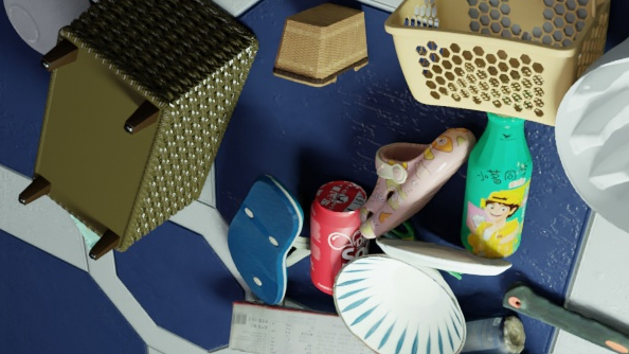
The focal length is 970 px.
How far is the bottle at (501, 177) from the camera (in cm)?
103.8
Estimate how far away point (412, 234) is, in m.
1.209
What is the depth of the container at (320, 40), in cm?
104.2
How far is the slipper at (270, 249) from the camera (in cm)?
129.6
